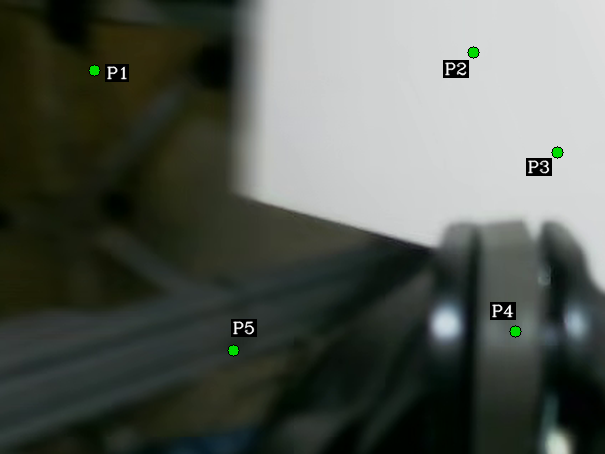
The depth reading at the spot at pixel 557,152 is 20.0 cm.
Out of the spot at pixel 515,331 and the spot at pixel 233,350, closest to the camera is the spot at pixel 515,331.
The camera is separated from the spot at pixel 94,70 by 132.2 cm.
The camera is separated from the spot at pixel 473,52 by 21.7 cm.
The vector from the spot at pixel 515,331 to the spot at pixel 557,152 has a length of 12.4 cm.
